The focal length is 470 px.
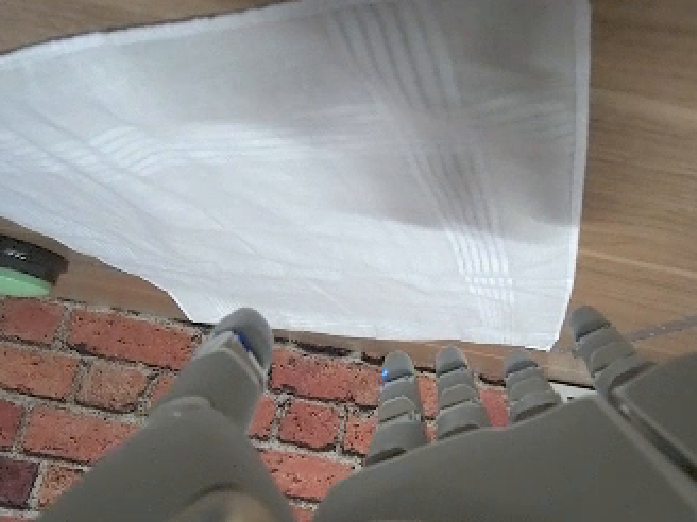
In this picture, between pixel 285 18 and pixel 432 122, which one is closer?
pixel 285 18

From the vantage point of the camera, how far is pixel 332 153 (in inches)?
7.78

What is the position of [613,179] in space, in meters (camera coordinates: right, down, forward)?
(0.099, -0.028, 0.173)

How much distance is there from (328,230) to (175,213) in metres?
0.095

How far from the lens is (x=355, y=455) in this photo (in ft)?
2.255

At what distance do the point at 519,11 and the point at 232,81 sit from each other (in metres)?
0.094

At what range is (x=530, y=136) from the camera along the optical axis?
159 millimetres

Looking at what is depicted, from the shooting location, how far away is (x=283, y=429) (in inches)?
27.38

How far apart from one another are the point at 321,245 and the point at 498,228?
113 mm

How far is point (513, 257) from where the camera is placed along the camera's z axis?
0.252 metres

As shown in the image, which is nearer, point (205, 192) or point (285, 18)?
point (285, 18)

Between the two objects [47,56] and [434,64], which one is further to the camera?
[47,56]

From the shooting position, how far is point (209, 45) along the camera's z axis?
0.502 ft

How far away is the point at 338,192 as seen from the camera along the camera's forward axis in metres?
0.226

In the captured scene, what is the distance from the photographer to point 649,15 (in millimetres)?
112

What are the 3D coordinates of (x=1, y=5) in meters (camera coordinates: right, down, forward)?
(-0.103, -0.069, 0.159)

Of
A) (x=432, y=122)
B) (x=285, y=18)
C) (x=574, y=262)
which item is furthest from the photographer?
(x=574, y=262)

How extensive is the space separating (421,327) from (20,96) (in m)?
0.355

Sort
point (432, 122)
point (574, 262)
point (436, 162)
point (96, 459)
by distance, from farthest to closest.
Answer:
1. point (96, 459)
2. point (574, 262)
3. point (436, 162)
4. point (432, 122)

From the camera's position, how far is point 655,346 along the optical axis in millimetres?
375

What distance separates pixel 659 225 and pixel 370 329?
33.7 cm

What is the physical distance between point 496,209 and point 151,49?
0.463ft

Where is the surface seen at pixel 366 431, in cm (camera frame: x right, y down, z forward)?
(2.9, 24.0, 69.6)
